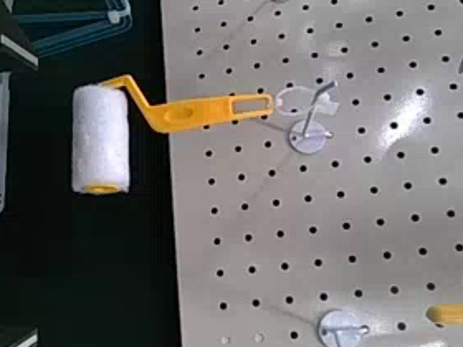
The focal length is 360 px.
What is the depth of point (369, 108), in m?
0.336
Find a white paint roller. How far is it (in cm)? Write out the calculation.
Location: (101, 128)
Edge pixels: (72, 139), (128, 140)
Apparent span = √((128 - 72)² + (140 - 139)²) = 56 px
Real span ≈ 4.2 cm
Distance from the camera = focal length × real span / apparent span = 360 × 4.2 / 56 = 27.0 cm
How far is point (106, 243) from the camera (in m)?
0.372
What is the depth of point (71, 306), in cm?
36.3
